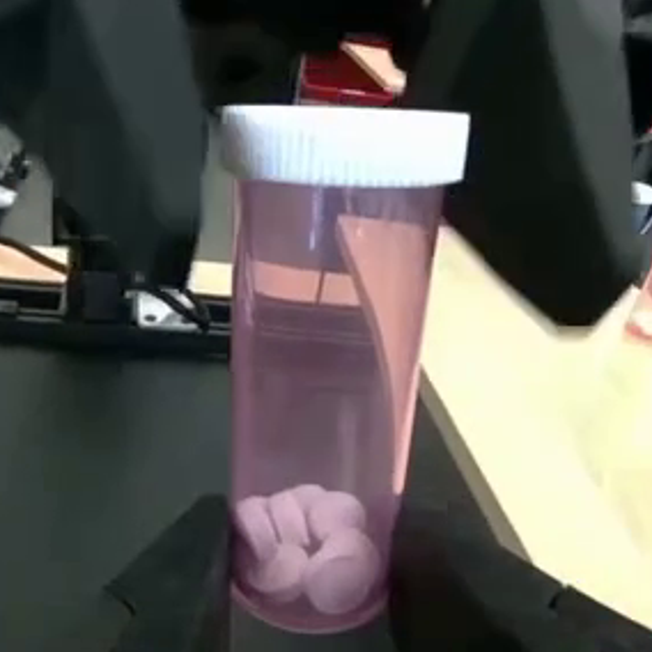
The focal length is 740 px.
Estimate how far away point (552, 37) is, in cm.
9.0
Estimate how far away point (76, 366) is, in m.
0.582
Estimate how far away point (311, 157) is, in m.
0.072
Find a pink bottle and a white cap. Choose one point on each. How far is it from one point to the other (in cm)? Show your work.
Pink bottle: at (343, 168), depth: about 7.2 cm
White cap: at (290, 145), depth: about 7.2 cm
Difference in the image plane: about 0.6 cm
Depth difference = 7.2 - 7.2 = 0.0 cm
Total distance = sqrt(difference in the image plane^2 + depth difference^2) = sqrt(0.6^2 + 0.0^2) = 0.6 cm
